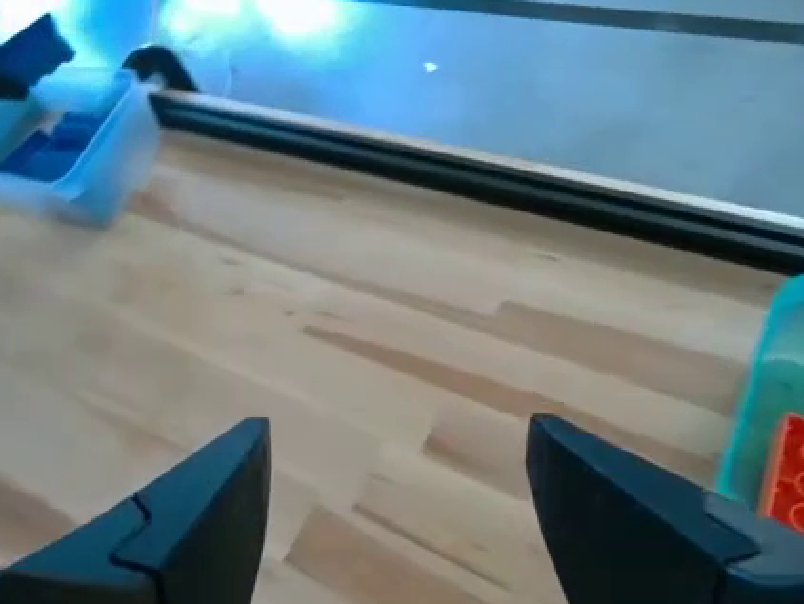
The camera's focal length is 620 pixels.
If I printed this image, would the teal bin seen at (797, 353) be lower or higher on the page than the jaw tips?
Higher
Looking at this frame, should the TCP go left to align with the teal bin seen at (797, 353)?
No
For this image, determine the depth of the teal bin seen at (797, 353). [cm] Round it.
34cm
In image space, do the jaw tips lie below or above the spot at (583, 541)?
Above
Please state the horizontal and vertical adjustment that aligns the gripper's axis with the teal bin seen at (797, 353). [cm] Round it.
Right by 23cm / down by 7cm
